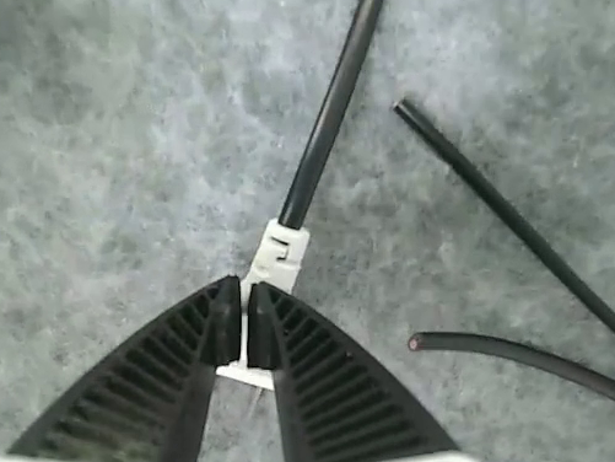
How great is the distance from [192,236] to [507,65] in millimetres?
85

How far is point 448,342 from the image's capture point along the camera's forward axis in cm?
14.6

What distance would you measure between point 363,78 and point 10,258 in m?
0.10

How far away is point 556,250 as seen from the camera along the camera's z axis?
143mm

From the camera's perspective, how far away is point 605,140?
0.447 feet

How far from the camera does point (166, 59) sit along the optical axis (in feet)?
0.42

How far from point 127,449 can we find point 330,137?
8.0cm

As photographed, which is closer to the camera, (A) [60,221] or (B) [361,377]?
(B) [361,377]

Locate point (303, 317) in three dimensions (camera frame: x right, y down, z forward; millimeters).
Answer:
(-1, 18, 120)

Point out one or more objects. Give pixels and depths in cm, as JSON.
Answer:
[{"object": "plug", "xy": [279, 253], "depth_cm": 13.8}]

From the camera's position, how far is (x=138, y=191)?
13.7cm

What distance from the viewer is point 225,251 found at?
0.14 m

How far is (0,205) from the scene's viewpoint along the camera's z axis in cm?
13.7

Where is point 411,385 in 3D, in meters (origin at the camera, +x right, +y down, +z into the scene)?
(0.027, 0.040, 0.151)

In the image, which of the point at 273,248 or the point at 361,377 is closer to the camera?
the point at 361,377

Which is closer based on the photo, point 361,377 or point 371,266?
point 361,377

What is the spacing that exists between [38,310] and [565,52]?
0.14 meters

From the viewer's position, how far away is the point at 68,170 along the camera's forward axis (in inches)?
5.37
